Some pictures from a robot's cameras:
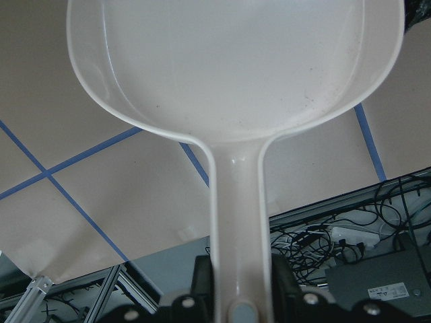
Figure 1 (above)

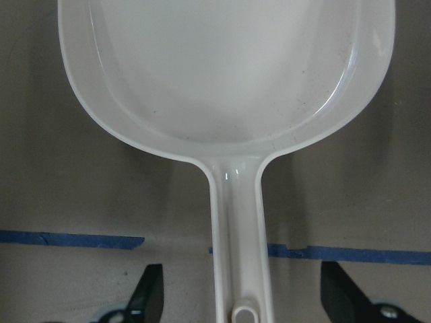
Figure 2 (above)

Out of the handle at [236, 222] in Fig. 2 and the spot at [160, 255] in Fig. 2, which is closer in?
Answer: Should be the handle at [236, 222] in Fig. 2.
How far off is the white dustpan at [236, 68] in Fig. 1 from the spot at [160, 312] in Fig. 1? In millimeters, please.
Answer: 178mm
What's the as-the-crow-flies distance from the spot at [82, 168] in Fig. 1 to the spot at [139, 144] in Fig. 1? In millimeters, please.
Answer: My estimate is 127mm.
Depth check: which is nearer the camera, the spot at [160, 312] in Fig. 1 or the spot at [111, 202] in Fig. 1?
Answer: Looks like the spot at [160, 312] in Fig. 1.
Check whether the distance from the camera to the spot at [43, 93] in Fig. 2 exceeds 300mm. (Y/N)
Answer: N
